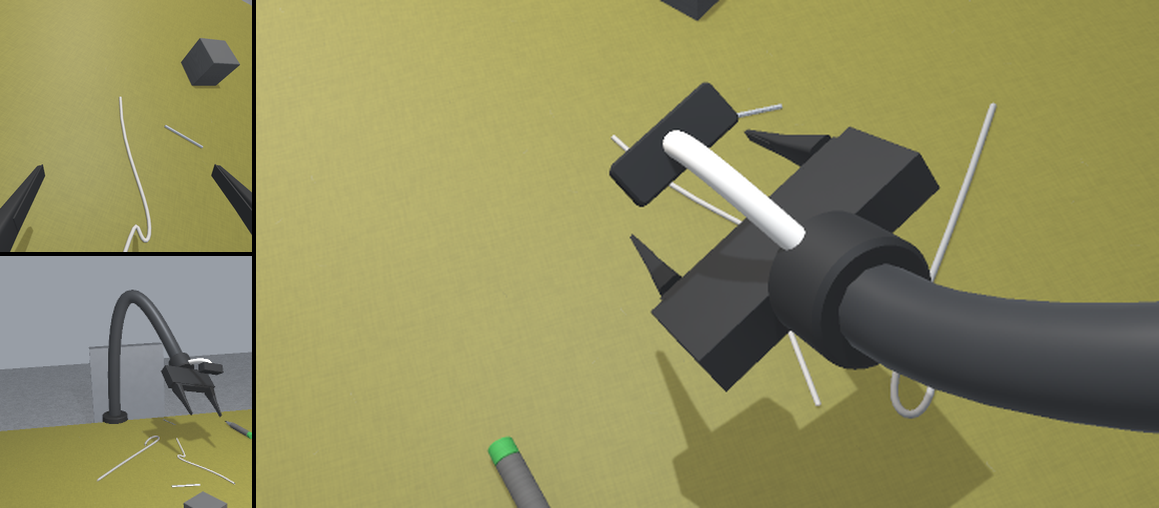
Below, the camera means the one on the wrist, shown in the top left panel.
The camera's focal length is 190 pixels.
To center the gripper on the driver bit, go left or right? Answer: right
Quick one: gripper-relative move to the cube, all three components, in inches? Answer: 5.9 right; 1.2 up; 9.2 forward
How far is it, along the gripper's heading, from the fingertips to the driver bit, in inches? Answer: 6.3
